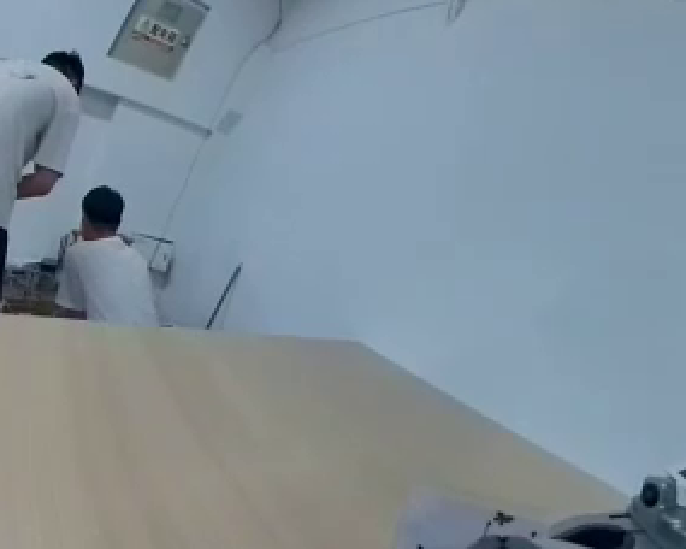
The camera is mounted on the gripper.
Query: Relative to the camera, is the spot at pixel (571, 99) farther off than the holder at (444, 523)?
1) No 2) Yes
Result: 2
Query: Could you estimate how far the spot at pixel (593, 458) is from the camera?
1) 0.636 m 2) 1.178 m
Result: 1
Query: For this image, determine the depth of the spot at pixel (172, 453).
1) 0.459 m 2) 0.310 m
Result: 1
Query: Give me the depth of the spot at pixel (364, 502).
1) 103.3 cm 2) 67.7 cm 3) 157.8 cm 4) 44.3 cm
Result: 4
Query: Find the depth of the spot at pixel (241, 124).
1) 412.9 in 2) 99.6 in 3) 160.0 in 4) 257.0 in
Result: 2
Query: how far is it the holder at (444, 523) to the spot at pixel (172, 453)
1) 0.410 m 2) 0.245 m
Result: 1
